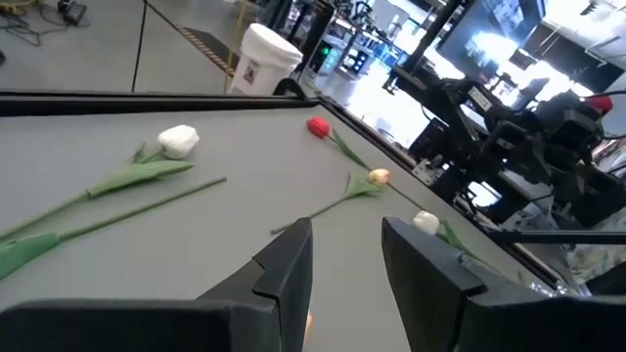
**Question:** distance from the point at x=259, y=111 to the point at x=67, y=266 (meters)? Number only.
**Answer:** 0.411

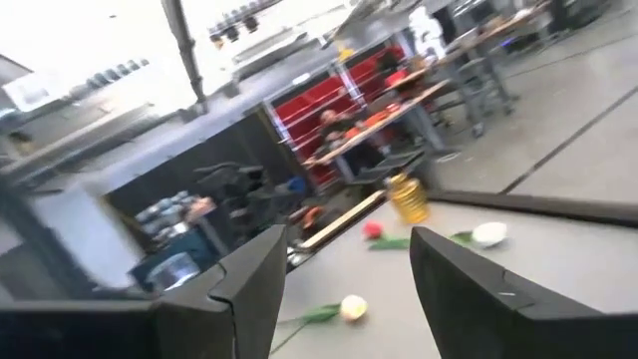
**Question:** distance from the point at x=556, y=107 to the point at x=76, y=95 (meters)? Number only.
**Answer:** 5.090

